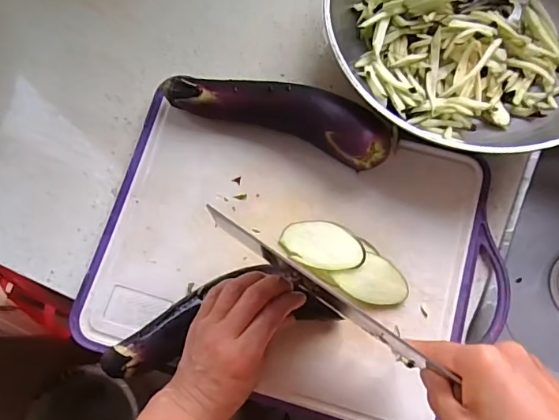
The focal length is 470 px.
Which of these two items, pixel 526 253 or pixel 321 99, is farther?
pixel 526 253

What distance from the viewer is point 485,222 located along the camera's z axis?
0.483 m

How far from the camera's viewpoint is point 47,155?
0.526 metres

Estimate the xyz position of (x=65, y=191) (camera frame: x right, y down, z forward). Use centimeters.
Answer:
(-23.6, -2.0, 51.7)

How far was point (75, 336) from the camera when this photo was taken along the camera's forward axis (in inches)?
18.19

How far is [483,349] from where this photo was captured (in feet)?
0.972

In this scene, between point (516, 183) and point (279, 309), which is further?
point (516, 183)

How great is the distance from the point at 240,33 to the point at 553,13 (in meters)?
0.356

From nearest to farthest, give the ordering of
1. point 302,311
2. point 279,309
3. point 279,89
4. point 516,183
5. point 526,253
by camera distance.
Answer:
1. point 279,309
2. point 302,311
3. point 279,89
4. point 516,183
5. point 526,253

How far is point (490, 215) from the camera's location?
0.505m

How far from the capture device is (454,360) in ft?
1.010

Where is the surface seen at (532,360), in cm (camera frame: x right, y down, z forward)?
(16.1, 9.5, 29.7)

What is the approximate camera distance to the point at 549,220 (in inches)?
28.09

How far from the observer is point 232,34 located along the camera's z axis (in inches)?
22.08

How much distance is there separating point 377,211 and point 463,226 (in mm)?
88

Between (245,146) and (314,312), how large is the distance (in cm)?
19.2

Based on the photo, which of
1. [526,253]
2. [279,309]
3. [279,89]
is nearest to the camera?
[279,309]

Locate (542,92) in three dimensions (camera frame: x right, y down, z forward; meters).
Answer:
(0.282, -0.125, 0.501)

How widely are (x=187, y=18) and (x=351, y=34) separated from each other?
0.201 meters

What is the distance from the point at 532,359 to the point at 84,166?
464 mm

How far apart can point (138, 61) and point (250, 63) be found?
133 millimetres

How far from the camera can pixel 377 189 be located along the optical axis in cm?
49.5
